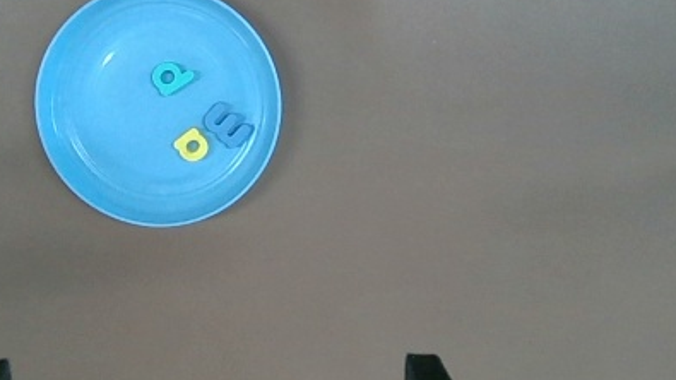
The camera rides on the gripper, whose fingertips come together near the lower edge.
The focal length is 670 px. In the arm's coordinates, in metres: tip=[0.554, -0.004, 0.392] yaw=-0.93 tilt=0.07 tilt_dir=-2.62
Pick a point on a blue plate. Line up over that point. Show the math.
Blue plate: at (84, 146)
Spot straight below the gripper: (245, 121)
Gap right in the image: about -0.135 m
Gap up in the image: about -0.018 m
Image right, in the arm's axes = (cos(yaw), sin(yaw)) = (cos(-0.93), sin(-0.93)) = (0.598, -0.802)
Image up, in the arm's axes = (-sin(yaw), cos(yaw)) = (0.802, 0.598)
Move = gap right * image right + gap up * image up = -0.135 * (0.598, -0.802) + (-0.018) * (0.802, 0.598) = (-0.095, 0.098) m
Target = tip + move = (0.554, -0.004) + (-0.095, 0.098) = (0.459, 0.094) m
Length of the move = sqrt((-0.095)^2 + 0.098^2) = 0.136 m
Already lined up (within 0.02 m)? 0.136 >= 0.02, so no
